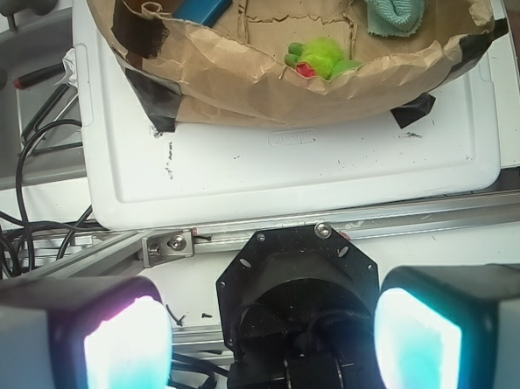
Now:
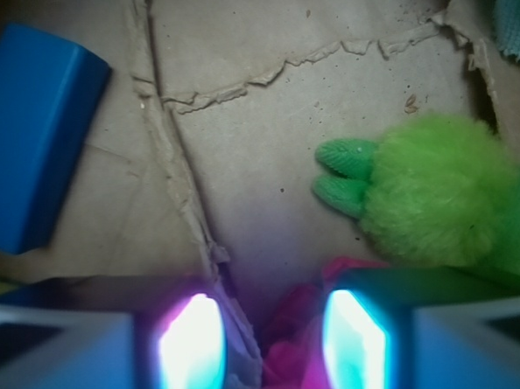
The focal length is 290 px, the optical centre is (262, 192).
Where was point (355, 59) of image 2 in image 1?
[312, 21]
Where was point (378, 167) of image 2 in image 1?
[303, 48]
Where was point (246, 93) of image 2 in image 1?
[272, 21]
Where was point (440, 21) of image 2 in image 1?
[344, 15]
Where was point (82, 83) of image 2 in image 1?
[224, 1]
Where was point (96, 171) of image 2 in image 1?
[217, 31]
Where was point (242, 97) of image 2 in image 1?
[270, 22]
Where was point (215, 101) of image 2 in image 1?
[261, 21]
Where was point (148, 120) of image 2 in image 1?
[239, 19]
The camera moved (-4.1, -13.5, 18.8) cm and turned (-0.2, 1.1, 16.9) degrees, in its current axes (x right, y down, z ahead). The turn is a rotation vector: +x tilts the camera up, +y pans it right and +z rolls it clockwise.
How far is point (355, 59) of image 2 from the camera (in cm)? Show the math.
Same point in image 1: (312, 21)
Lens distortion: too large to triangulate
Depth by eye ≈ 10.0 cm
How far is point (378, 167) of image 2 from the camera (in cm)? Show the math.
Same point in image 1: (303, 48)
Lens distortion: small
Without the rotation = (303, 48) rotated by (0.2, -1.1, -16.9) degrees = (254, 42)
Shift in y = 42 - 167 = -125 px
Pixels from centre = 42 - 192 = -150 px
Depth = (focal length · move down - pixels from centre · move ahead) / shift = (290 · (-13.5) - (-150) · 18.8) / (-125) = (-3915 - (-2820)) / (-125) = -1095 / (-125) = 8.8 cm
